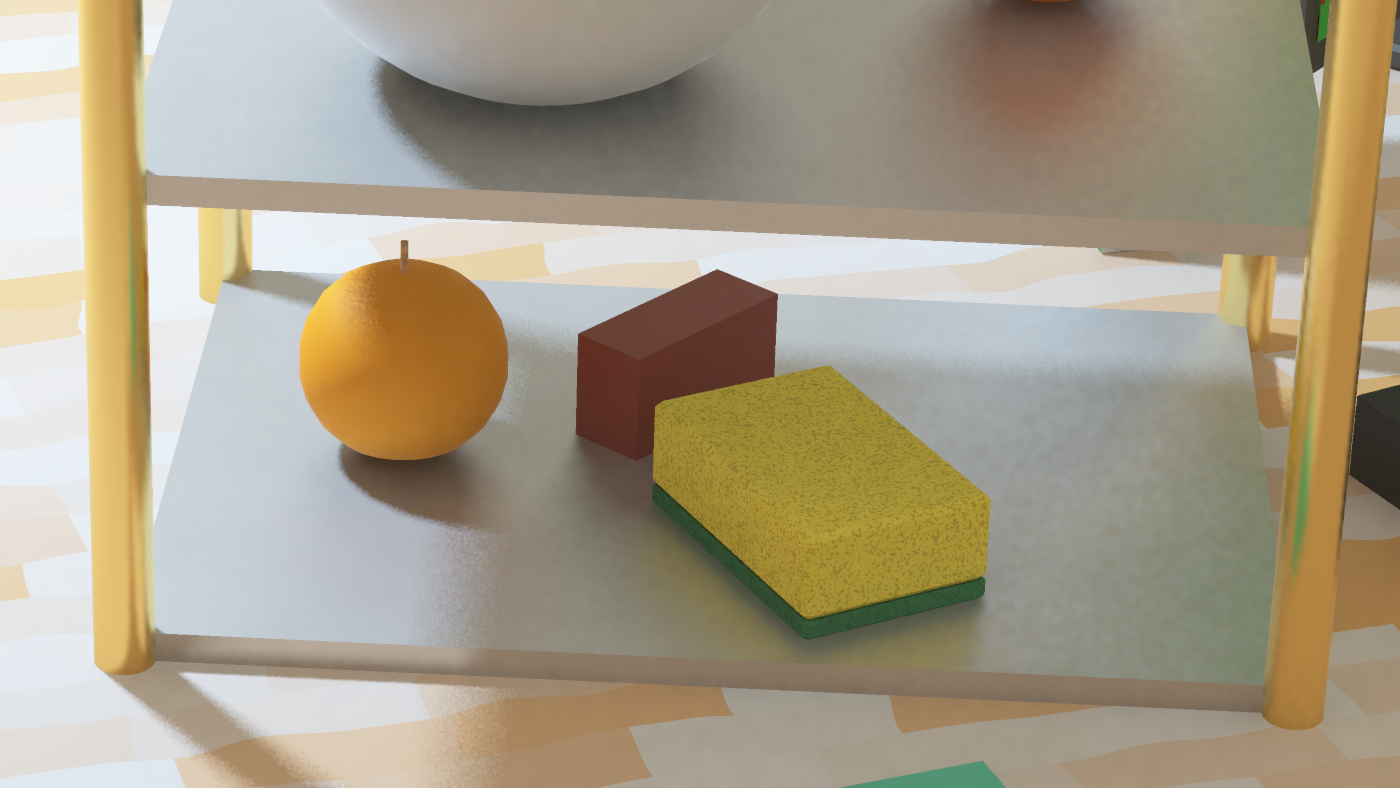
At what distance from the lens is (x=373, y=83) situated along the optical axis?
1420mm

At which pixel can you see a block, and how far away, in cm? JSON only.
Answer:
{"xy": [671, 356], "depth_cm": 152.4}

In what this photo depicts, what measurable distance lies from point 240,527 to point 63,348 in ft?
0.485

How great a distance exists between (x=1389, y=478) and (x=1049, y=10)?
18.2cm

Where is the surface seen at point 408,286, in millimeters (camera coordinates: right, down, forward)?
(-87, -32, 1499)

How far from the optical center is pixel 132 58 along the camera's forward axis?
1.339 m

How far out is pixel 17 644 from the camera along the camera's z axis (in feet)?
4.709

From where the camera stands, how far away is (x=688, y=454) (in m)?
1.475

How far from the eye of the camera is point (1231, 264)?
5.305 feet

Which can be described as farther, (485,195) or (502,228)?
(502,228)

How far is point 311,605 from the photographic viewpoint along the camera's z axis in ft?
4.732

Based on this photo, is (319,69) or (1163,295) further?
(1163,295)

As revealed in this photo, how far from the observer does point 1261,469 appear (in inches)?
60.48

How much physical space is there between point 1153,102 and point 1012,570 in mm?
147

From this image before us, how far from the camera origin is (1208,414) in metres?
1.568

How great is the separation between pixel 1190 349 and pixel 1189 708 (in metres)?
0.211

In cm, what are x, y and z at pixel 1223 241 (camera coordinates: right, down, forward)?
(14.1, -4.1, 135.8)

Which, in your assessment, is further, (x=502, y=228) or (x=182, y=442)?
(x=502, y=228)
